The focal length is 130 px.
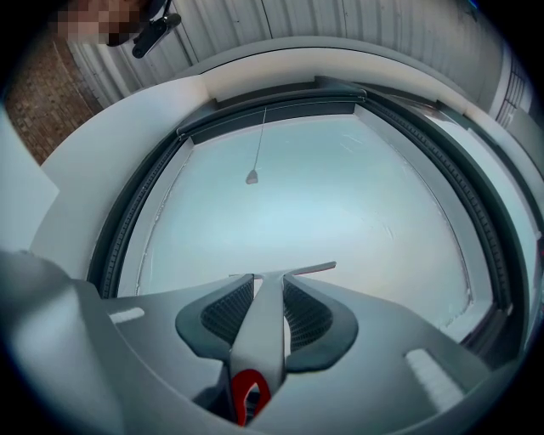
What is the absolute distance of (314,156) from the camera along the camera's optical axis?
1.030 feet

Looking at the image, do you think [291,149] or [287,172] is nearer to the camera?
[287,172]

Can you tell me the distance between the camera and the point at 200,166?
0.411 meters

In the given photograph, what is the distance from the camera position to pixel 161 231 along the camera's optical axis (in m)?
0.286

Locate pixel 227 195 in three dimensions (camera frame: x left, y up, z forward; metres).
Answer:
(0.106, 0.041, 0.298)

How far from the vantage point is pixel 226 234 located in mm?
240

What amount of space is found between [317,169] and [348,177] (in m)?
0.073

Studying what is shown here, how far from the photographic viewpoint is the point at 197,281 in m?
0.199

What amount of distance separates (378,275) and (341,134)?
41.7 centimetres

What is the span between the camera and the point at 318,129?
394 mm

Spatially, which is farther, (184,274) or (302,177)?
(302,177)

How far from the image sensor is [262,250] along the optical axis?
0.689 feet

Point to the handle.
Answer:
(264,327)

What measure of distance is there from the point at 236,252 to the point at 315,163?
0.888 feet

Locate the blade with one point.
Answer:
(293, 273)

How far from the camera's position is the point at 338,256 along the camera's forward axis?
180 millimetres

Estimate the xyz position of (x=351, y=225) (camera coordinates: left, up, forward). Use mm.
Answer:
(-138, -22, 200)

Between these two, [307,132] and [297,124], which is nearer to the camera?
[307,132]

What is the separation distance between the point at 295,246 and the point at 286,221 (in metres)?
0.050
